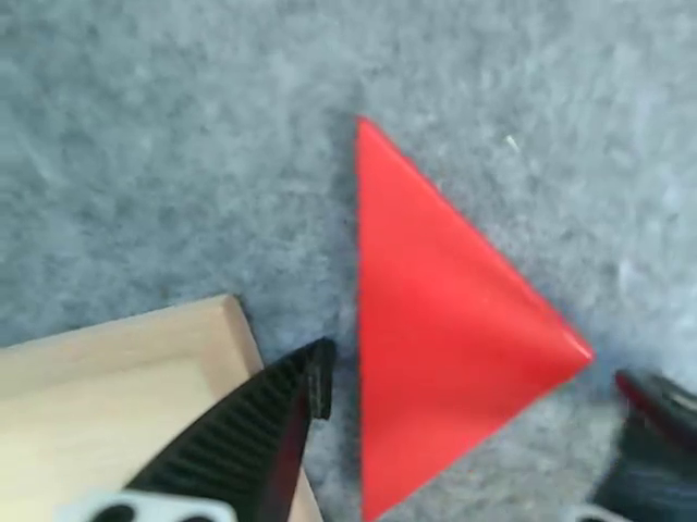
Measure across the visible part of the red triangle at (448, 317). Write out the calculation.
True size ≈ 4.3 cm
Opposite edges: (359, 319), (558, 316)
Apparent size = sqrt((558 - 359)^2 + (319 - 316)^2) = 199 px
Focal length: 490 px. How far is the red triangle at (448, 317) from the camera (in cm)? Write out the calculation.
Distance = focal length * true size / apparent size = 490 * 4.3 / 199 = 10.6 cm
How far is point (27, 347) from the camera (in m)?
0.119
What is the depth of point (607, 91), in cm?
9.5
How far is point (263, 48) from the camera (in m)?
0.098
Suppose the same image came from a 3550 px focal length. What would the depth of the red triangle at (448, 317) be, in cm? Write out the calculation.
Distance = focal length * true size / apparent size = 3550 * 4.3 / 199 = 76.7 cm
